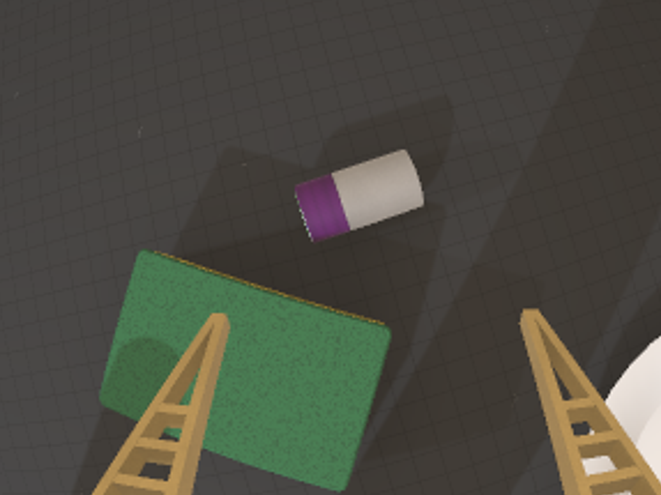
* **gripper aim correction toward the sponge at (268, 371) (millimeters; positive means right and up):** (-40, -63)
* **the battery at (360, 194) side-to-side offset relative to the gripper (millimeters; positive means right):** -5
* **fingertips to the battery at (360, 194) along approach axis (millimeters):** 89
* **Up or down in image to aim the jaws at pixel (427, 37):** up
* **end effector lateral offset to pixel (289, 74) (millimeters; count right as positive):** -41
